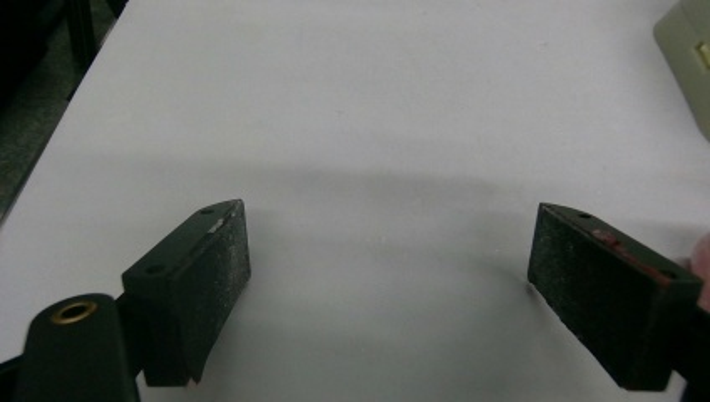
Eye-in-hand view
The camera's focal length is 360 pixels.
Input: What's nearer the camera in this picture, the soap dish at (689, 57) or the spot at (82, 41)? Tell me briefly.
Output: The soap dish at (689, 57) is in front.
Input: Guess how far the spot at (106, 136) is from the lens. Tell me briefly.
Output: About 5 inches from the camera.
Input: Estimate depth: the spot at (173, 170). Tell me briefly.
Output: The spot at (173, 170) sits about 5 inches away.
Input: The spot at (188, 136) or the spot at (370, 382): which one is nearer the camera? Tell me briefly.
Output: The spot at (370, 382), I think.
